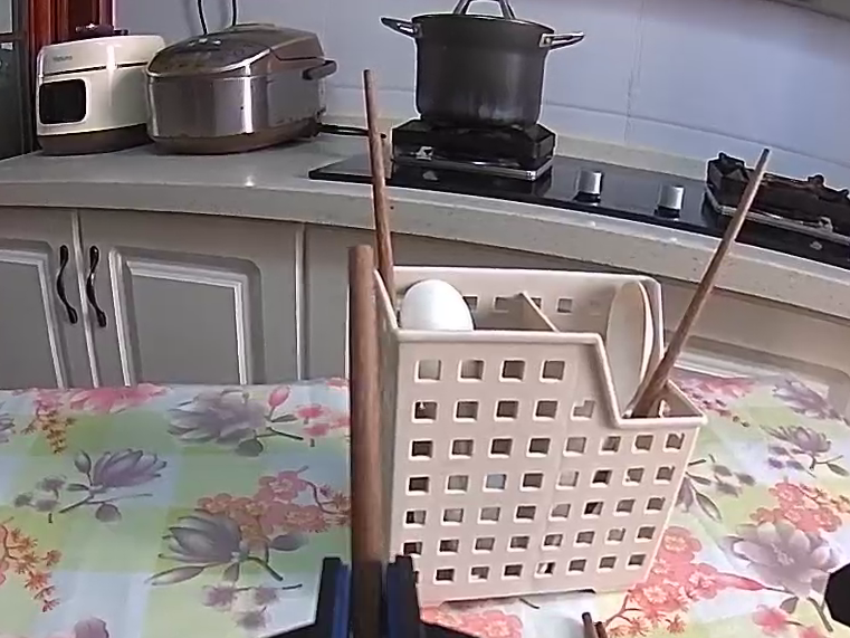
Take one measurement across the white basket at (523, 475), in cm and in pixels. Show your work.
Actual size ≈ 16.0 cm
Edges: (533, 271), (553, 591)
Size in the image = √((553 - 533)² + (591 - 271)²) = 321 px
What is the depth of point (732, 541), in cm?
37.8
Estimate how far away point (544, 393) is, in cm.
27.3
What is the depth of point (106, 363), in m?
1.05
